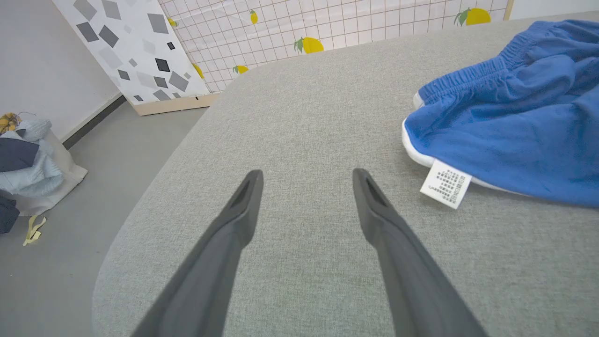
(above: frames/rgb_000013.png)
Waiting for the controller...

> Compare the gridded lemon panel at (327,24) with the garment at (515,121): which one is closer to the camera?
garment
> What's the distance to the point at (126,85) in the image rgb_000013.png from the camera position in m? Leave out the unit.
1.23
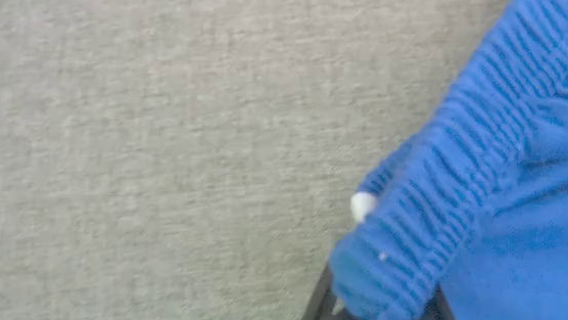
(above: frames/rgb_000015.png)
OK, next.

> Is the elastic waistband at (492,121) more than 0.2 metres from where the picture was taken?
Nope
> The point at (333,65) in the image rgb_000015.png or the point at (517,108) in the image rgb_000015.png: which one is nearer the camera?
point at (517,108) in the image rgb_000015.png
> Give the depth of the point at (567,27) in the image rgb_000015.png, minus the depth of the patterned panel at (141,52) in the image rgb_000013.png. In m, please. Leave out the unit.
-0.95
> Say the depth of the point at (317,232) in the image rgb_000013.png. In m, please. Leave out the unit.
0.18
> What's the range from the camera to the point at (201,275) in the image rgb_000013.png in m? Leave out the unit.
0.06
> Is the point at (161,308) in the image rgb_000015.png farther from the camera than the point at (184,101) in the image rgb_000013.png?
Nope
